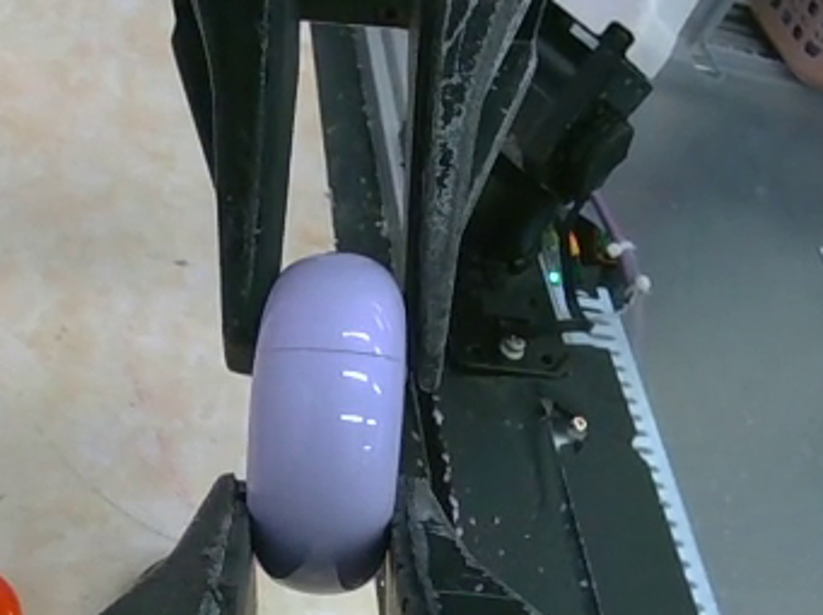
Question: camera to the lavender charging case distance pls
Give it in inches. Return JSON.
Answer: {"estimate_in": 4.6}

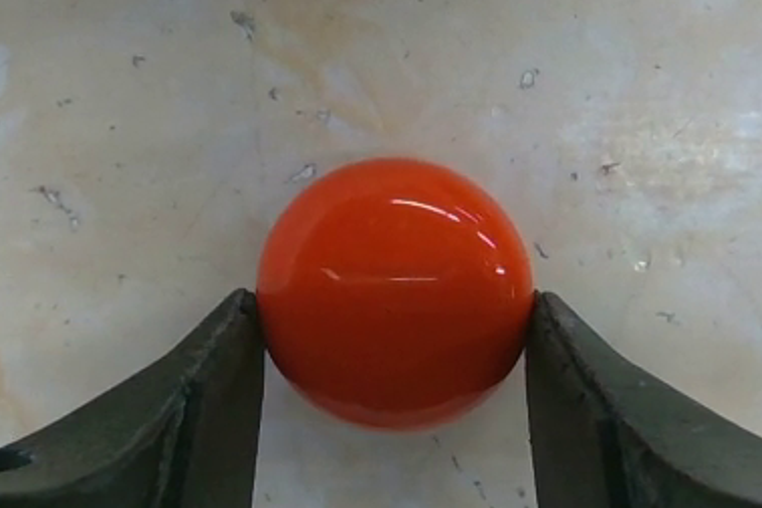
Question: camera to the glossy round red disc distance pls
Give it in inches. Return JSON.
Answer: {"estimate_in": 5.1}

